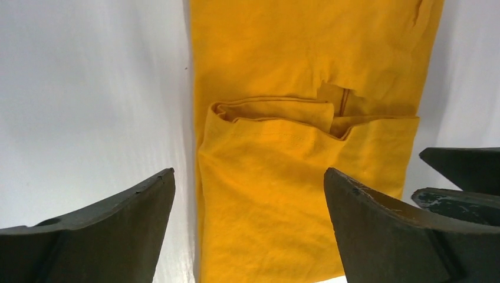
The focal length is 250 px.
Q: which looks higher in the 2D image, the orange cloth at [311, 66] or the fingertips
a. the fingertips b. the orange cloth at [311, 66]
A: b
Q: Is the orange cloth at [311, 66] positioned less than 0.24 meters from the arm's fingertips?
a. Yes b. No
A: a
